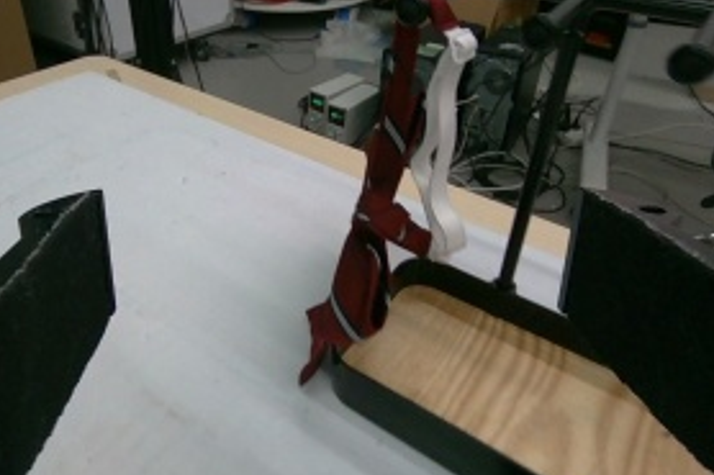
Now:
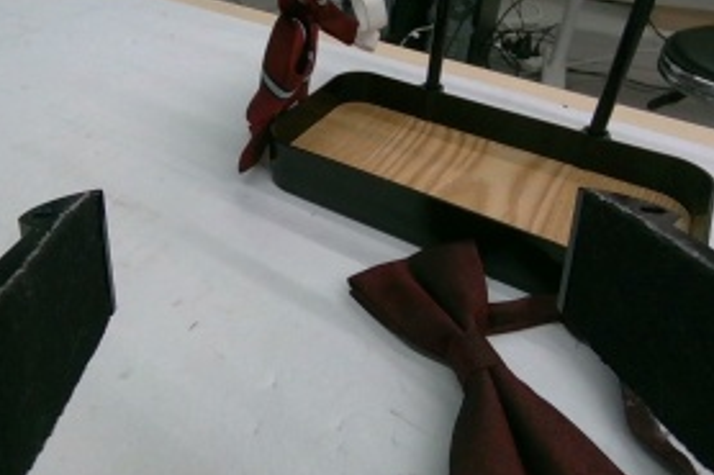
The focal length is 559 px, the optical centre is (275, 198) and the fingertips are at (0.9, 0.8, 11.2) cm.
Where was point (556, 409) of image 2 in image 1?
out of view
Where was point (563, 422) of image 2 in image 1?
out of view
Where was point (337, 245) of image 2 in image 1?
out of view
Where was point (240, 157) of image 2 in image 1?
[301, 368]
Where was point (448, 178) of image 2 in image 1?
[525, 406]
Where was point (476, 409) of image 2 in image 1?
out of view
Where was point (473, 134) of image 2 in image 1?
[549, 341]
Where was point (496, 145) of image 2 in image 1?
[575, 357]
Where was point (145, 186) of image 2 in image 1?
[199, 390]
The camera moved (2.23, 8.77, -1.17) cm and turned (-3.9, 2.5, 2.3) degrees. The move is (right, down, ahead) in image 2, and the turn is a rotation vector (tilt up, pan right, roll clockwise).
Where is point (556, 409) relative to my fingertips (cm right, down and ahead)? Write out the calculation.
In image 1: out of view, so can't triangulate
Depth ~ 17.7 cm
Right of the camera = (x - centre x) * depth / focal length = (556 - 275) * 17.7 / 559 = 8.9 cm
Down from the camera = (y - centre y) * depth / focal length = (409 - 198) * 17.7 / 559 = 6.7 cm
Offset = (right, down, depth) - fingertips = (8.9, 6.7, 17.7) - (0.9, 0.8, 11.2) = (8.0, 5.9, 6.5) cm
Between the fingers? no
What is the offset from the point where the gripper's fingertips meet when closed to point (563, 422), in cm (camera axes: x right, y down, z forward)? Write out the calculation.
In image 1: out of view, so can't triangulate
Depth ~ 17.3 cm
Right of the camera = (x - centre x) * depth / focal length = (563 - 275) * 17.3 / 559 = 8.9 cm
Down from the camera = (y - centre y) * depth / focal length = (422 - 198) * 17.3 / 559 = 6.9 cm
Offset = (right, down, depth) - fingertips = (8.9, 6.9, 17.3) - (0.9, 0.8, 11.2) = (8.0, 6.1, 6.1) cm
Between the fingers? no
